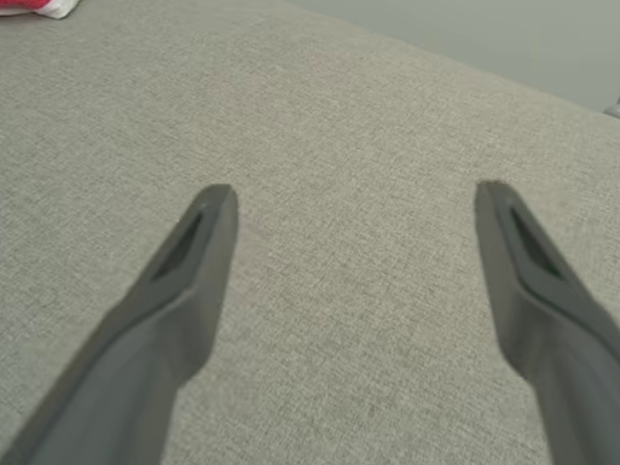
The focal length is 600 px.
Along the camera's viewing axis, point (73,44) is 41 centimeters out.
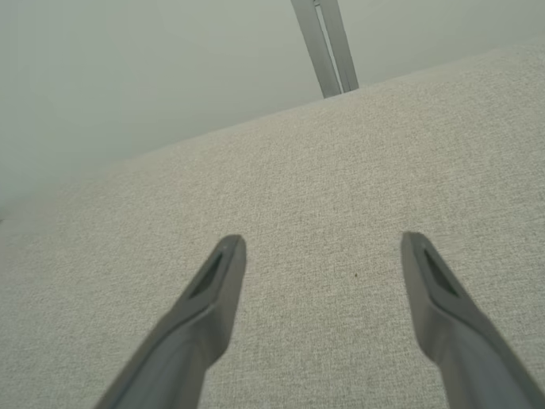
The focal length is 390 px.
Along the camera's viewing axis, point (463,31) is 68 centimeters out.
